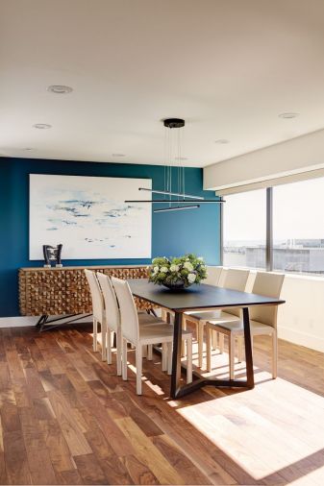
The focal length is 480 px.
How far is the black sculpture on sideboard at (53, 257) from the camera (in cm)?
627.7
